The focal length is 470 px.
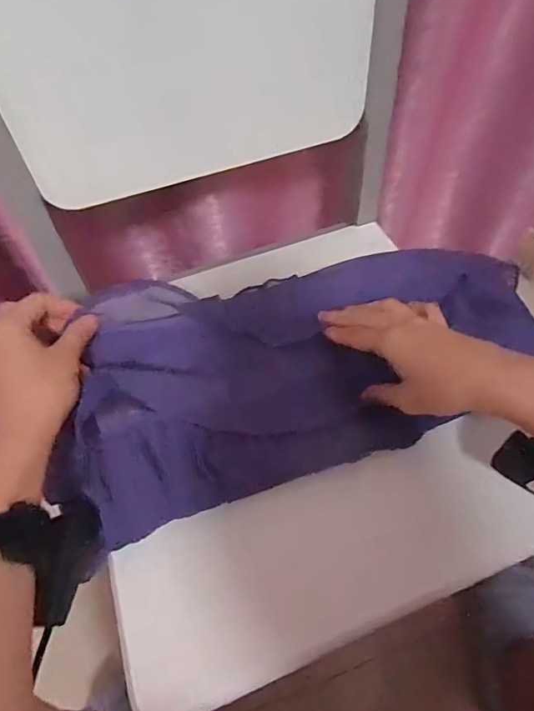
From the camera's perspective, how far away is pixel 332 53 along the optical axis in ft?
1.43

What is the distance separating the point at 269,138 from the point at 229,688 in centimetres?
48.2

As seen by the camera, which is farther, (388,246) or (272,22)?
(388,246)

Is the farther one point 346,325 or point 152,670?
point 346,325

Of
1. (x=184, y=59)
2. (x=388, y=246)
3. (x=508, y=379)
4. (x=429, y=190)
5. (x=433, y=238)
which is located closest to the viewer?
(x=508, y=379)

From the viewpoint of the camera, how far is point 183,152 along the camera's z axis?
1.496 ft

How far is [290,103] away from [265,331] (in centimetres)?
22.3

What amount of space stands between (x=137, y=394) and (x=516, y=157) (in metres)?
0.68

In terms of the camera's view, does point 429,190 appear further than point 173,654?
Yes

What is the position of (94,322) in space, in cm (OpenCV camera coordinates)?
(-14.6, -2.7, 40.2)

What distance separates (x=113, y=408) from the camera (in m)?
0.37

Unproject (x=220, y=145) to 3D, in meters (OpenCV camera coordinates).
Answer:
(-0.045, -0.206, 0.467)

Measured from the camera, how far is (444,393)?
13.40 inches

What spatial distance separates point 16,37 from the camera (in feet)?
1.11

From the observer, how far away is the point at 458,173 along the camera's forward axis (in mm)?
747

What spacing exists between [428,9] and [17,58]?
0.41m

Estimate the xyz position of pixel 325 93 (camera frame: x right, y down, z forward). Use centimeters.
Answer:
(5.7, -25.2, 46.0)

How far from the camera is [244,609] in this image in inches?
14.46

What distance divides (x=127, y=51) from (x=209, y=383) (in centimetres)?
27.4

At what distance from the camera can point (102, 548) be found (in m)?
0.36

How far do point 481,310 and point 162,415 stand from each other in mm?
294

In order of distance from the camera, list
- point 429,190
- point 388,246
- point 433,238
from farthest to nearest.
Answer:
point 433,238
point 429,190
point 388,246

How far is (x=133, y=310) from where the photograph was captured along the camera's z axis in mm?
430
